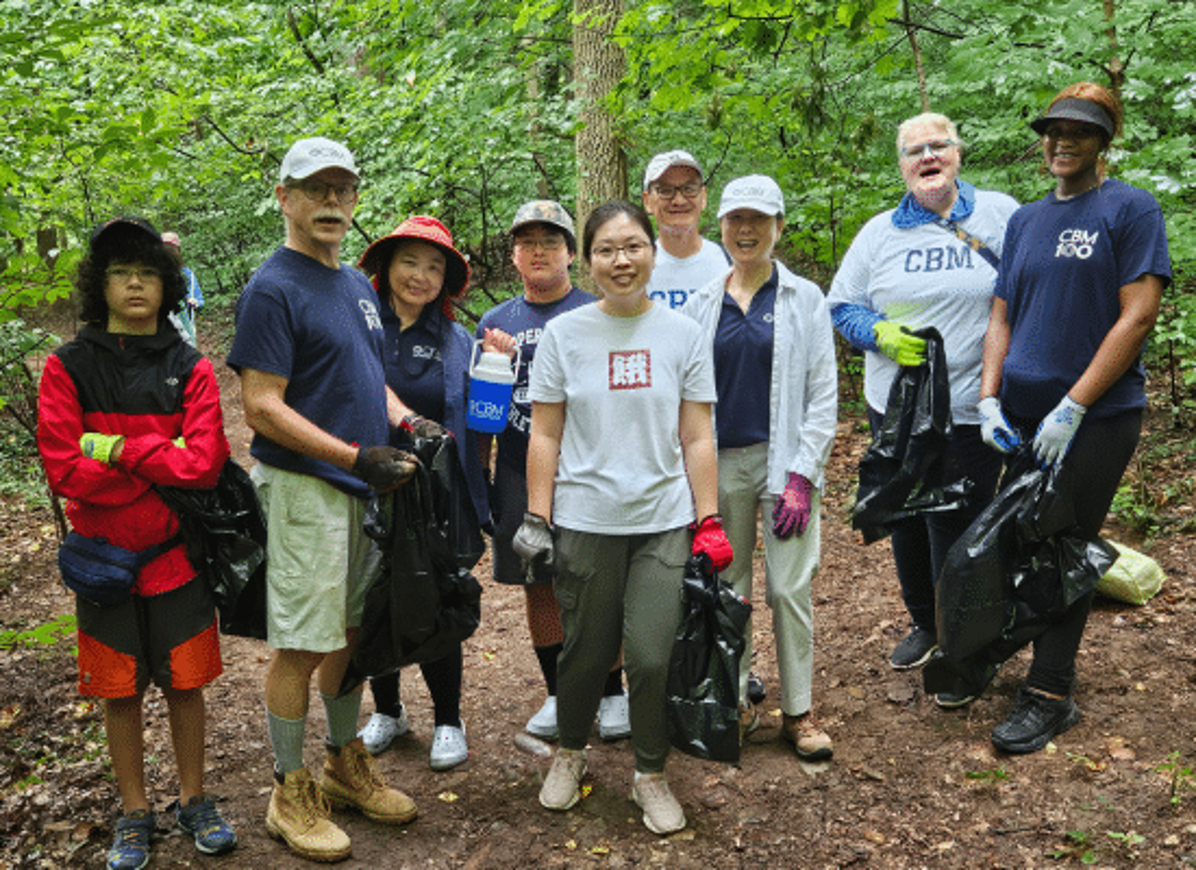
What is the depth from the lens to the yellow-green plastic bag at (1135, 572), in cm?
428.1
